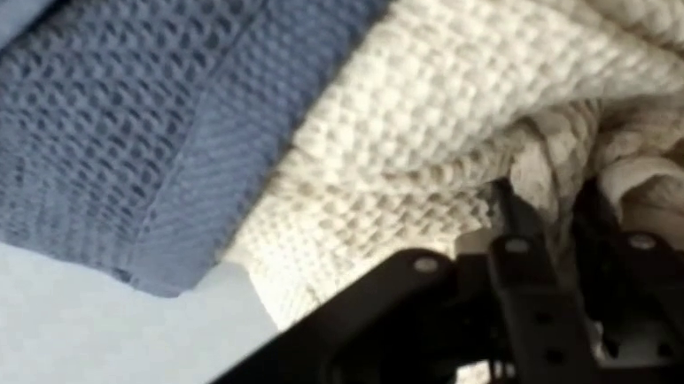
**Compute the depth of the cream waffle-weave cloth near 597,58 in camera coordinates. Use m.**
0.115 meters

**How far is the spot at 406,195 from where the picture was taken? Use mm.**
140 millimeters

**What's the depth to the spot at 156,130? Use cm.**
14.1 centimeters

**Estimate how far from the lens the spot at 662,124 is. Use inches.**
5.3 inches

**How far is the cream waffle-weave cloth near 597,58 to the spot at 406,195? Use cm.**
4.9 centimeters

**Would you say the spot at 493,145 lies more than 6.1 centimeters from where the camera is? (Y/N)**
Y

